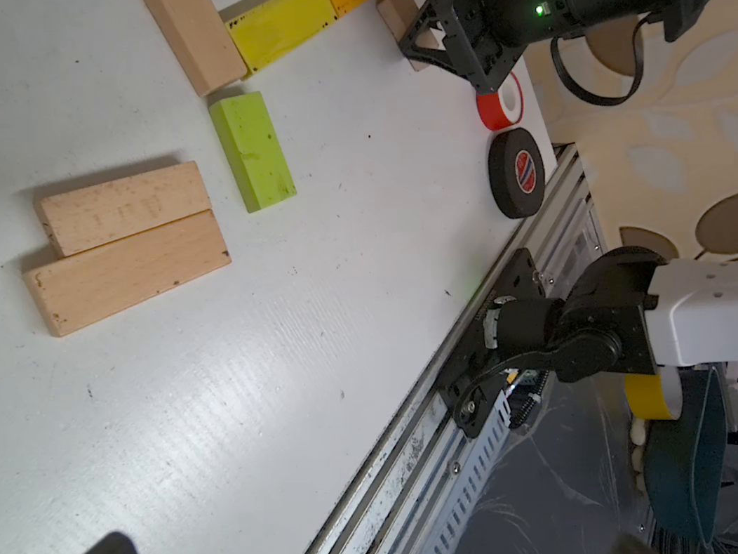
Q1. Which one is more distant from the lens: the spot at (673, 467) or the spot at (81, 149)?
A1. the spot at (673, 467)

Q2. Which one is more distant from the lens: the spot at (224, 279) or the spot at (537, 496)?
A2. the spot at (537, 496)

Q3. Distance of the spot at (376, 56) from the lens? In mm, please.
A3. approx. 371 mm

